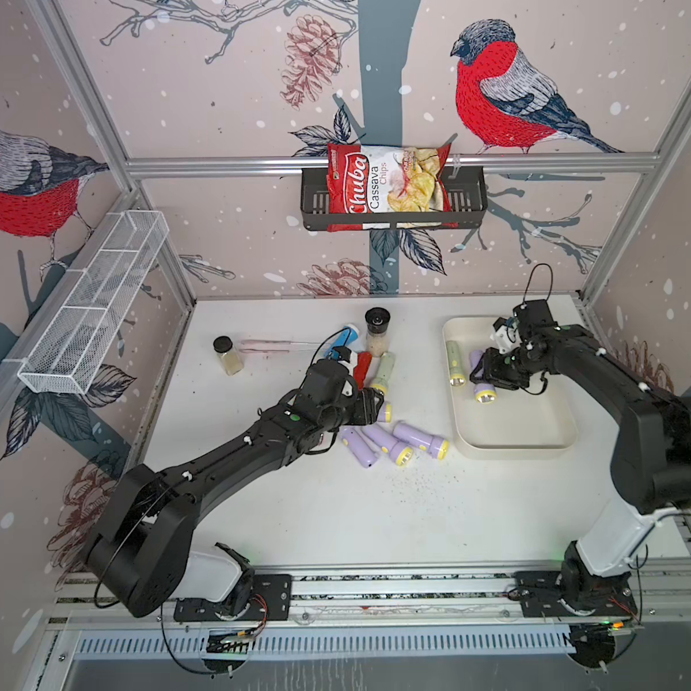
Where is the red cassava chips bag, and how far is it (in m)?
(361, 178), 0.885 m
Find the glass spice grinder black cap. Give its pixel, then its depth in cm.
(378, 319), 102.4 cm
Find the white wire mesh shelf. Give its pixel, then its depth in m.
(63, 357), 0.711 m
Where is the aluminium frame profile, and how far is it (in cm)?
(463, 166), 92.1 cm
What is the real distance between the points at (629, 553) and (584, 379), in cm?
24.8
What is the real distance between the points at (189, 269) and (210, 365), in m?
0.313
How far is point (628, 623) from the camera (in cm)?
70.7
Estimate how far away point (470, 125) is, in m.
0.918
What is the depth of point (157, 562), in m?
0.414
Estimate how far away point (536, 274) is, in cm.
78.0
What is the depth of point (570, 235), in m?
1.124
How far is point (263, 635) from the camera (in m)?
0.713
